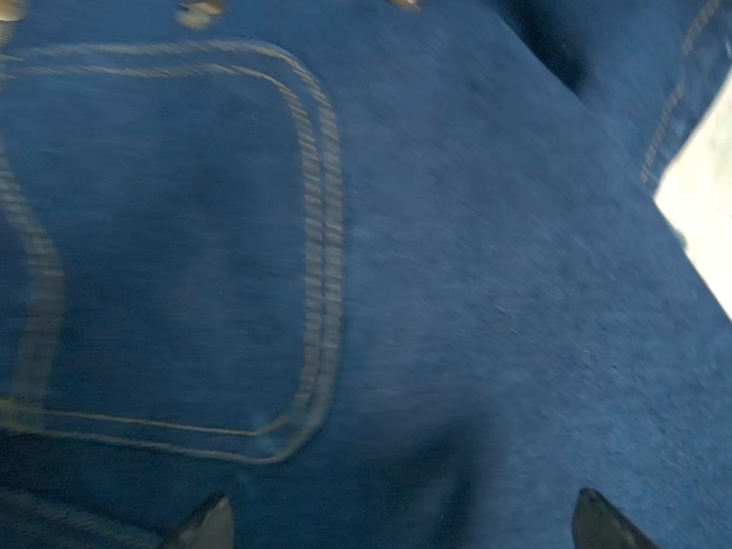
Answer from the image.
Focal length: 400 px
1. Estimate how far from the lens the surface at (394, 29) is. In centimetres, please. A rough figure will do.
14 cm.
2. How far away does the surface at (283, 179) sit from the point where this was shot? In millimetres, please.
136 mm.
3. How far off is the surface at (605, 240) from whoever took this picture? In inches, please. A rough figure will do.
5 in.
